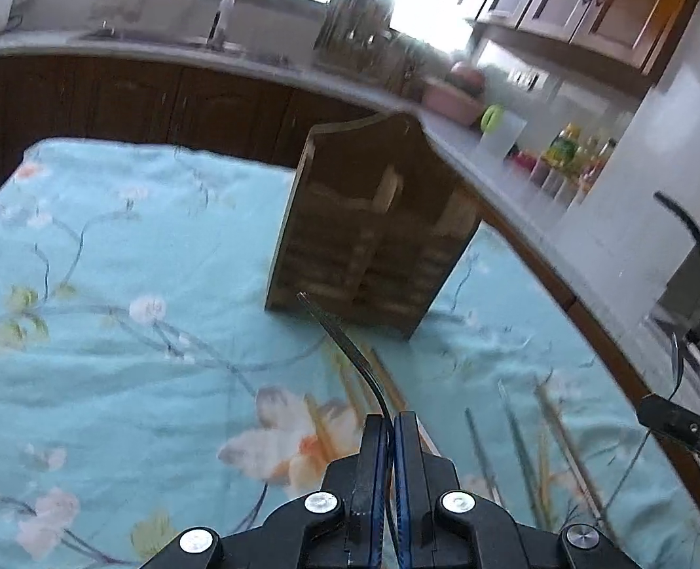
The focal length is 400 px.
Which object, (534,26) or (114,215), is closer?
(114,215)

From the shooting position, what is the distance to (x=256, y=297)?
0.347 m

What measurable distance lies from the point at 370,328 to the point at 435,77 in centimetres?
160.2

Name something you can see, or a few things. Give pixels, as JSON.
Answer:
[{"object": "fork", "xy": [348, 344]}]

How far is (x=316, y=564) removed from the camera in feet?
0.205

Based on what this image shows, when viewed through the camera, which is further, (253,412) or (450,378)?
(450,378)

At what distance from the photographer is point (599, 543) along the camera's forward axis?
55mm

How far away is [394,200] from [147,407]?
22.2 cm

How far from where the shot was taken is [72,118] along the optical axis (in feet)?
3.168

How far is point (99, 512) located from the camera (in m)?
0.159

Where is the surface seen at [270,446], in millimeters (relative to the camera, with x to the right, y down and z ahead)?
(-52, 101, 237)

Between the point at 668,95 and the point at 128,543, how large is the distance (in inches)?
47.06

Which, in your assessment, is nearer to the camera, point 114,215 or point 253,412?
point 253,412

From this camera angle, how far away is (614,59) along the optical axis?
0.784 m

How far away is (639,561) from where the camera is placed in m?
0.225

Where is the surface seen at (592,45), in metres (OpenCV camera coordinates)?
(0.651, -0.695, 0.838)

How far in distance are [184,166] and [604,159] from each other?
3.791 feet

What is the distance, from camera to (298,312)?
348mm
